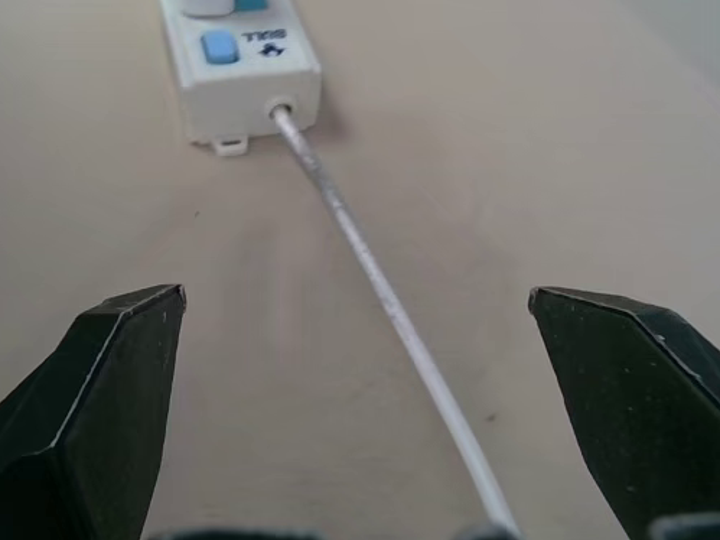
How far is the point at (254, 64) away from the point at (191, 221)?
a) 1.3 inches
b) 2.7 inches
b
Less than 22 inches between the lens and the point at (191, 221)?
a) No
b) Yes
b
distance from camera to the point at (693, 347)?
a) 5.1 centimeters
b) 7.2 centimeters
b
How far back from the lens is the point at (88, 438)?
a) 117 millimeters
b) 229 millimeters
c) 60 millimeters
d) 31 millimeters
c
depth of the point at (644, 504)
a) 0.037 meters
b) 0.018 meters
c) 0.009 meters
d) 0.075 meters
d
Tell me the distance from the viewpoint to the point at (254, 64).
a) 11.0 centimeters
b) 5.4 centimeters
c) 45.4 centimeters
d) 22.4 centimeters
d
